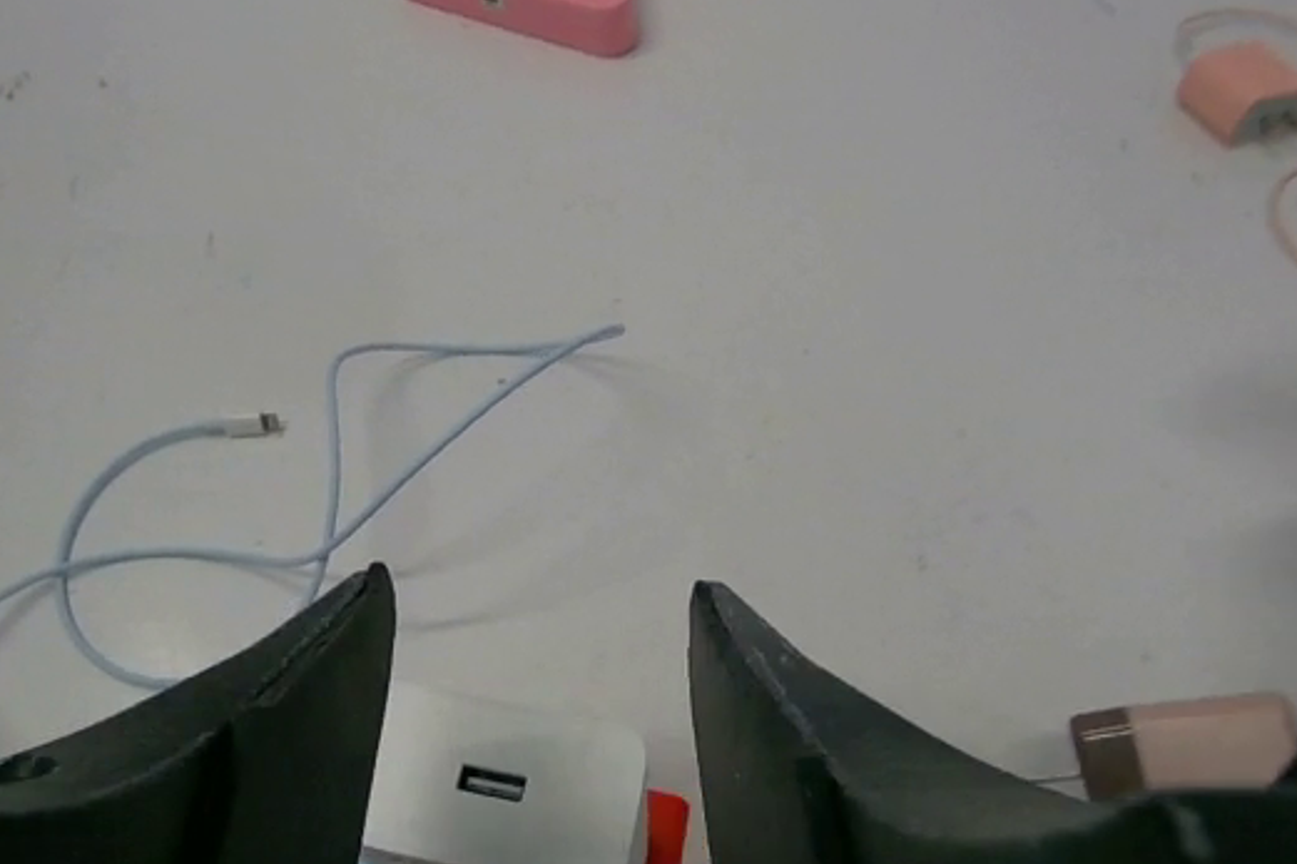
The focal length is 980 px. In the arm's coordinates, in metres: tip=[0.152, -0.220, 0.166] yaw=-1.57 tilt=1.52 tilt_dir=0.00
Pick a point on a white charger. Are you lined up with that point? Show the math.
White charger: pixel (509, 815)
Going straight down, the gripper lands at: (540, 720)
Gap right in the image ≈ -0.005 m
Gap up in the image ≈ -0.018 m
Image right, in the arm's axes = (cos(yaw), sin(yaw)) = (cos(-1.57), sin(-1.57)) = (0.001, -1.000)
Image up, in the arm's axes = (-sin(yaw), cos(yaw)) = (1.000, 0.001)
Move = gap right × image right + gap up × image up = -0.005 × (0.001, -1.000) + (-0.018) × (1.000, 0.001) = (-0.018, 0.005) m
Goal = tip + move = (0.152, -0.220) + (-0.018, 0.005) = (0.134, -0.215) m
Distance to move = √((-0.018)² + 0.005²) = 0.019 m
Lined up (within 0.02 m)? 0.019 < 0.02, so yes
